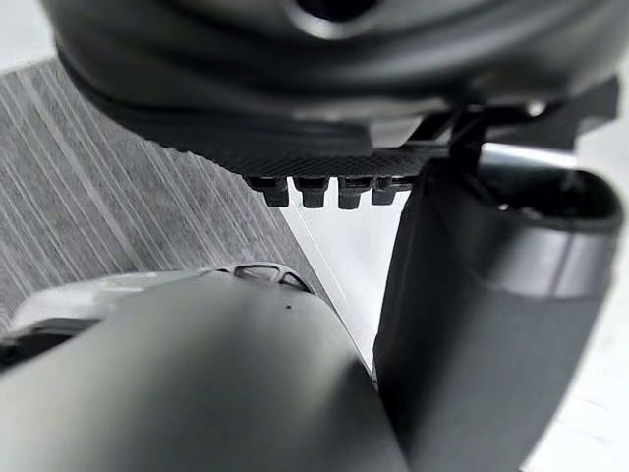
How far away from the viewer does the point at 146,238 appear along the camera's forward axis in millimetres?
521

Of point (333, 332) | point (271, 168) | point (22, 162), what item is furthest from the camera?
point (22, 162)

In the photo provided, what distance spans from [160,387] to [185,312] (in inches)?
2.34

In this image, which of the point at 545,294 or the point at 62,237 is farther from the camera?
the point at 62,237

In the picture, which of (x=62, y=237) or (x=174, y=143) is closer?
(x=174, y=143)

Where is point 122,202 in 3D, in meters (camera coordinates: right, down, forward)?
(-0.362, -0.082, 0.512)

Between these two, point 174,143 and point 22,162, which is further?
point 22,162

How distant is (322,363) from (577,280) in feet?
0.223

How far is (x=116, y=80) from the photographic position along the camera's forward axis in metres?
0.047

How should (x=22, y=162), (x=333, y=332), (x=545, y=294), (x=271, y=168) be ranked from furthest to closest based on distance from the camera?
(x=22, y=162)
(x=333, y=332)
(x=271, y=168)
(x=545, y=294)

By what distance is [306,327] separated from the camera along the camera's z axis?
0.126 meters

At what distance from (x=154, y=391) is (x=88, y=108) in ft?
2.085

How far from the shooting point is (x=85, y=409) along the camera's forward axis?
66 millimetres

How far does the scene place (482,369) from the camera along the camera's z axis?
48 millimetres

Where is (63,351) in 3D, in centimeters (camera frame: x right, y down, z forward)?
(-7.9, 3.1, 8.6)

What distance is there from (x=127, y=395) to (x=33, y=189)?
0.605 meters

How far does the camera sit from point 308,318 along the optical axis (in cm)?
14.6

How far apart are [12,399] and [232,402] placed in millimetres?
52

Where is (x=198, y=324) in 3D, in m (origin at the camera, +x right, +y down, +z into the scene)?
(-0.052, 0.029, 0.115)

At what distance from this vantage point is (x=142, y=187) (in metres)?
0.524

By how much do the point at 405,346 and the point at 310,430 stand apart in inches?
1.12

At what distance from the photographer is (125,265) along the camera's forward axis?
50.7 cm

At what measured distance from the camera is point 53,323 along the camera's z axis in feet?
0.445
